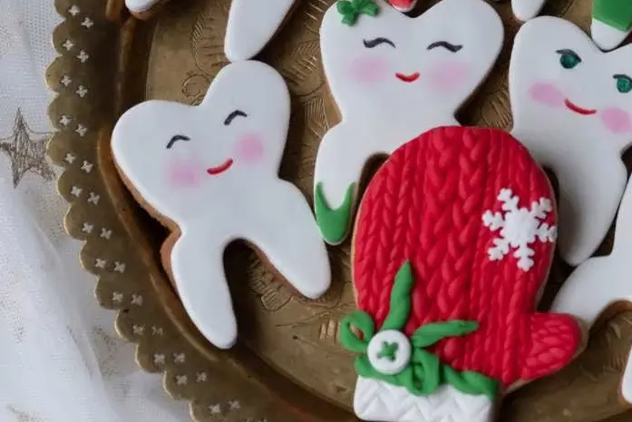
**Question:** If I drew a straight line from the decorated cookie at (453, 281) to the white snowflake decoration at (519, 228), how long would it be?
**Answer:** 25 millimeters

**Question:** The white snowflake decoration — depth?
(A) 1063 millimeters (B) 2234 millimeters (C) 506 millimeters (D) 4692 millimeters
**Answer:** C

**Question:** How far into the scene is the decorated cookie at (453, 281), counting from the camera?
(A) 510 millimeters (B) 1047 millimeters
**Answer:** A

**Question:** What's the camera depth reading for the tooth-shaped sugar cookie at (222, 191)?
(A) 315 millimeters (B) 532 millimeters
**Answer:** B

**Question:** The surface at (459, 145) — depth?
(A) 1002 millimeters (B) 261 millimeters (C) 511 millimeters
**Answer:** C

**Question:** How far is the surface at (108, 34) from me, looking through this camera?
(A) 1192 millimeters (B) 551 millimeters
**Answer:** B

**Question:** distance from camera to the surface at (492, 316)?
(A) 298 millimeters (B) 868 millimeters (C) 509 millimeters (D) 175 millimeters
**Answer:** C

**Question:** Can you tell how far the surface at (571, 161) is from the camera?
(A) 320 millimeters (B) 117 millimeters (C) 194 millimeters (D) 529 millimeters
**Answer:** D

